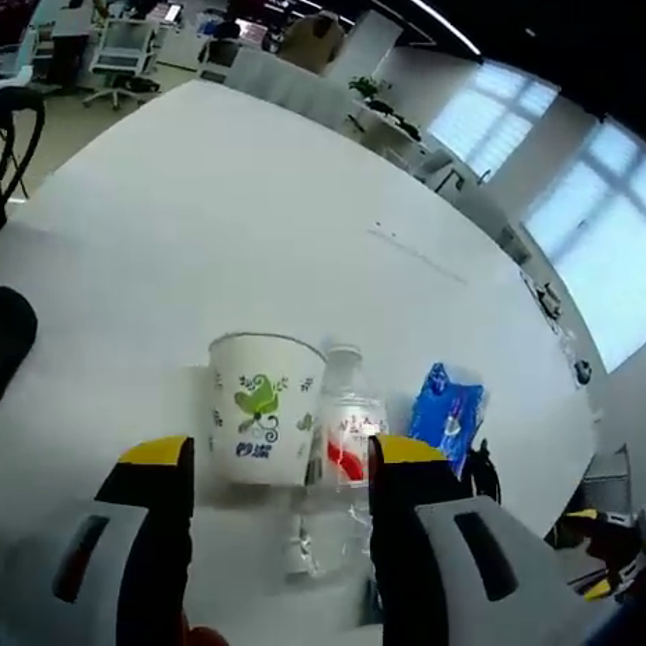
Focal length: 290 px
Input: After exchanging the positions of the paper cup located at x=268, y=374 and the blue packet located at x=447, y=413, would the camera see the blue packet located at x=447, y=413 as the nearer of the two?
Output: yes
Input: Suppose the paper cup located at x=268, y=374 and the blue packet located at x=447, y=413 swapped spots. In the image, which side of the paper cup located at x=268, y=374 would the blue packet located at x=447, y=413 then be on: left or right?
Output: left
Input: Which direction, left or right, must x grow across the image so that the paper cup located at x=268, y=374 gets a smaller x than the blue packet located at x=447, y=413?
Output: right
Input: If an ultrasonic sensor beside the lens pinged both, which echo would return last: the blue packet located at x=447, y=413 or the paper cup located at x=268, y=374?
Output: the blue packet
